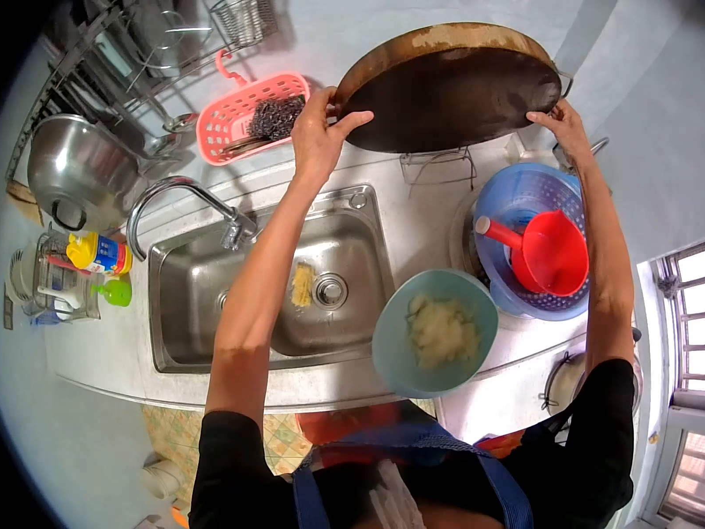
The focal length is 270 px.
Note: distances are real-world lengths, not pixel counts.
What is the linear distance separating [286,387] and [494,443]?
45.6 centimetres

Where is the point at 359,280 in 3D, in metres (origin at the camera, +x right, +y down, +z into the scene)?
(0.021, 0.047, 0.793)

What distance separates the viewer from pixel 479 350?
0.458 metres

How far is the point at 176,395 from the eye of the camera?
60.9 centimetres

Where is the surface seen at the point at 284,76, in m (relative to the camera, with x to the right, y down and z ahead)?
(-0.115, -0.286, 0.337)

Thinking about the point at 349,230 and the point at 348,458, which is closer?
the point at 348,458

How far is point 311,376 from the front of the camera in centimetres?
56.1

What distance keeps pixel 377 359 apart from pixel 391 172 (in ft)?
1.399

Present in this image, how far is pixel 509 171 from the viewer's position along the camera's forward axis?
0.468m

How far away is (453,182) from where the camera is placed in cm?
58.7

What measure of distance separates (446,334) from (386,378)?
0.492 feet

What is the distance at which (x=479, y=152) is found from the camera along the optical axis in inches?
24.99

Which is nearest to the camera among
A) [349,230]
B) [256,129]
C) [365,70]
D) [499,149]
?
[365,70]

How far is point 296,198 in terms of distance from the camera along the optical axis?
0.939ft

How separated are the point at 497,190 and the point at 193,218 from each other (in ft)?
2.633

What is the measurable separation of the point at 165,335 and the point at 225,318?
0.651 metres

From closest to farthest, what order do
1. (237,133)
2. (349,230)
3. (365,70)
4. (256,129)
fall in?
(365,70) → (256,129) → (237,133) → (349,230)

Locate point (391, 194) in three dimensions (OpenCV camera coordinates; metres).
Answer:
(0.090, -0.165, 0.616)

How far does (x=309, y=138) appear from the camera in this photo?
0.275 metres

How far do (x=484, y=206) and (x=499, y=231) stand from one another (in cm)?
8.7

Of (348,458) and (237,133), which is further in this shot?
(237,133)

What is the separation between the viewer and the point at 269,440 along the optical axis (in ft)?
4.292
